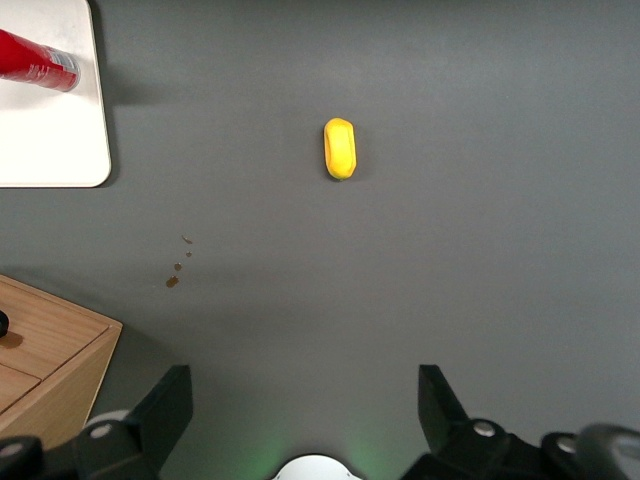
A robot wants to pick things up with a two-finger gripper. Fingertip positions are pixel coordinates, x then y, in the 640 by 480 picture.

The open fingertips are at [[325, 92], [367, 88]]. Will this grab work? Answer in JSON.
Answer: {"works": false, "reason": "misses"}

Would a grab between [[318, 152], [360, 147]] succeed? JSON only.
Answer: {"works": true}

